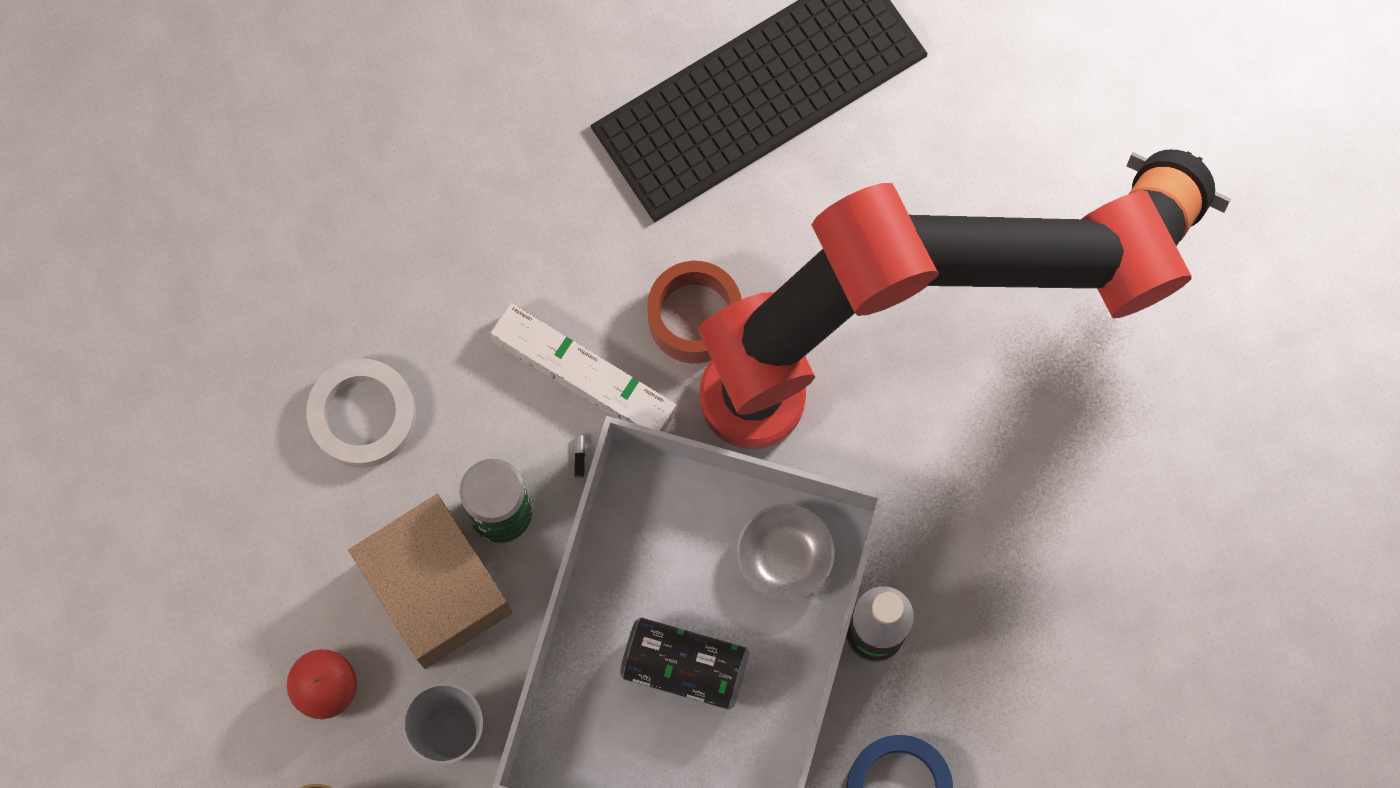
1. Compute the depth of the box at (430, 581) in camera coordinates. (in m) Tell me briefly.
About 2.50 m from the camera.
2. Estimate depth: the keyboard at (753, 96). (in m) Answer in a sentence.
That's 2.69 m.
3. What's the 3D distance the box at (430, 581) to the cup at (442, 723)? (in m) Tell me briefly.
Just about 0.16 m.
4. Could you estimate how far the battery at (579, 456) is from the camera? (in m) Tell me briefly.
2.60 m from the camera.
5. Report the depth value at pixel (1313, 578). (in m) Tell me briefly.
Roughly 2.59 m.
